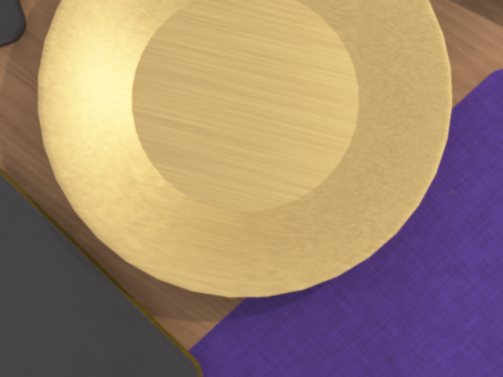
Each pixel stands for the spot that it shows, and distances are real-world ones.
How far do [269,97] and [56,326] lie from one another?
0.508ft

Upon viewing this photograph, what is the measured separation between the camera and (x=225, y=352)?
547mm

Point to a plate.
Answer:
(244, 132)

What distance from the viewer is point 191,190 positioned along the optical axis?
1.816 feet

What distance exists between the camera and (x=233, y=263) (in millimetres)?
536

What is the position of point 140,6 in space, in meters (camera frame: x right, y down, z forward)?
(-0.056, -0.092, 0.561)

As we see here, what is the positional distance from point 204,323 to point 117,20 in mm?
158

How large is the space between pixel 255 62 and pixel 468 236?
13.9 centimetres

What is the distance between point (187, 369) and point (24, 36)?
189 mm

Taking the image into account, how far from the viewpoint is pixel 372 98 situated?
557 mm

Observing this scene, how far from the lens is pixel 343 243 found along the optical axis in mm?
535

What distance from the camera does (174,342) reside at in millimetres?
540

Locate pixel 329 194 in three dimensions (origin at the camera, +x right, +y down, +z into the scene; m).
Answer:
(0.039, 0.003, 0.550)

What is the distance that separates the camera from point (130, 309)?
0.542 m

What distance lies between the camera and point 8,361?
21.19 inches
